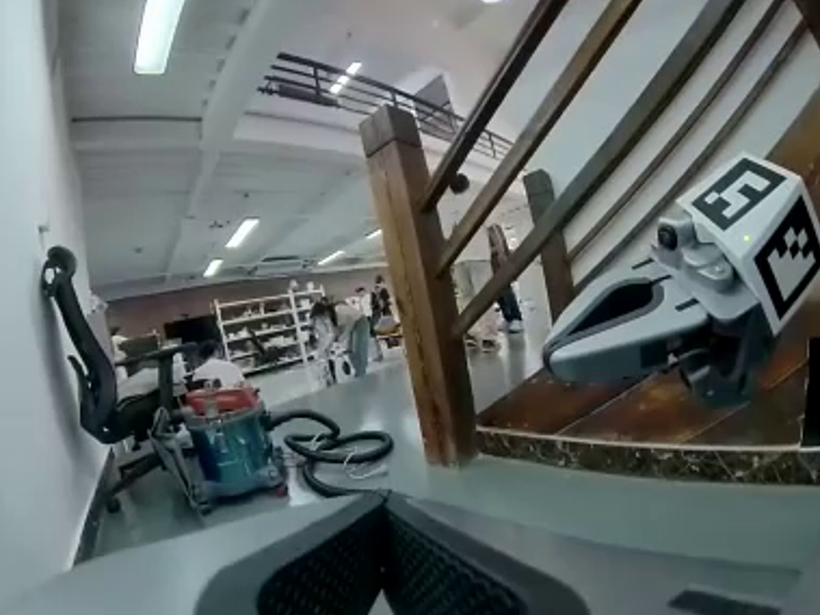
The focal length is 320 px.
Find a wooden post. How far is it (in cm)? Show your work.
Location: (397, 165)
Edges: (394, 290), (451, 278)
Span in pixels = √((451 − 394)² + (290 − 278)²) = 58 px
Real span ≈ 20.3 cm
Distance from the camera = focal length × real span ÷ span in pixels = 320 × 20.3 ÷ 58 = 112.0 cm
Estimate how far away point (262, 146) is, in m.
2.79
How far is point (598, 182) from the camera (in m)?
0.66
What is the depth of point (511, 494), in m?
0.90
